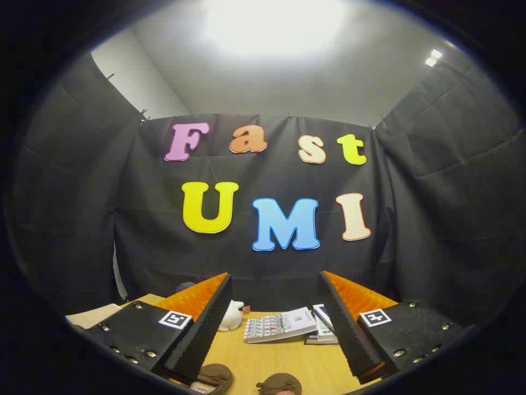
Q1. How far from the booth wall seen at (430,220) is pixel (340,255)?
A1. 55.8 cm or so.

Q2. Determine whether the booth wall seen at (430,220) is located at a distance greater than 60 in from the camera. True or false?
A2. false

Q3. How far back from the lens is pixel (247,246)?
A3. Pixel (247,246) sits about 90.2 cm away.

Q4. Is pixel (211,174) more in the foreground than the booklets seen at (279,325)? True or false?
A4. false

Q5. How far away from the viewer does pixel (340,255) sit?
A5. 86.2 cm, roughly.

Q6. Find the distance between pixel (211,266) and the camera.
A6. Roughly 85.9 cm.

